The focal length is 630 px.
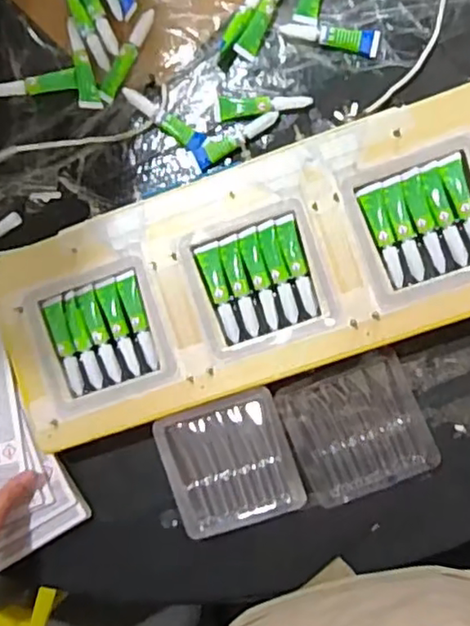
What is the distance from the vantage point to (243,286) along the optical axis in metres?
0.503

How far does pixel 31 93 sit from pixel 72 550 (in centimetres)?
40.0

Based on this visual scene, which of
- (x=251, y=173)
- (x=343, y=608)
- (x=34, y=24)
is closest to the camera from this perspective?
(x=343, y=608)

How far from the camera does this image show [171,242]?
507 millimetres

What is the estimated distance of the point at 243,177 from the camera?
1.657 ft

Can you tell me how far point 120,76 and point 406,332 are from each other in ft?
1.057

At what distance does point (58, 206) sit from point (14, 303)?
0.328ft

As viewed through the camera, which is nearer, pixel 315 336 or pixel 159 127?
pixel 315 336

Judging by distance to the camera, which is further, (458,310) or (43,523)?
(43,523)

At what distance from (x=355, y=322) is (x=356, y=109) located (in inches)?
6.71

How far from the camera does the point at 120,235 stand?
515mm

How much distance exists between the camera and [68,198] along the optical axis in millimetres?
563

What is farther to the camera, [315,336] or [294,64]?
[294,64]

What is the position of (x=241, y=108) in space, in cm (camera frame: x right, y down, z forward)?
(0.6, -17.2, 54.3)

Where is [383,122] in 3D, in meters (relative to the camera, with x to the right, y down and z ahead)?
(0.115, -0.146, 0.494)

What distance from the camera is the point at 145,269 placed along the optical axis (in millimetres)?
510

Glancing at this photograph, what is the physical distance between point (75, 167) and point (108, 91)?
2.76 inches

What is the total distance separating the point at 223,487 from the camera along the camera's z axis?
1.703 feet

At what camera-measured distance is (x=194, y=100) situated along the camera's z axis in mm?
547

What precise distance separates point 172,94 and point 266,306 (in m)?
0.202

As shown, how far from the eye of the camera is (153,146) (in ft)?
1.809

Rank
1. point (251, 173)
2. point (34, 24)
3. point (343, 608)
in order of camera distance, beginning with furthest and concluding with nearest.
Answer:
point (34, 24), point (251, 173), point (343, 608)

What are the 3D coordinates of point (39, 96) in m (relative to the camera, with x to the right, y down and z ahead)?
(-0.171, -0.189, 0.568)
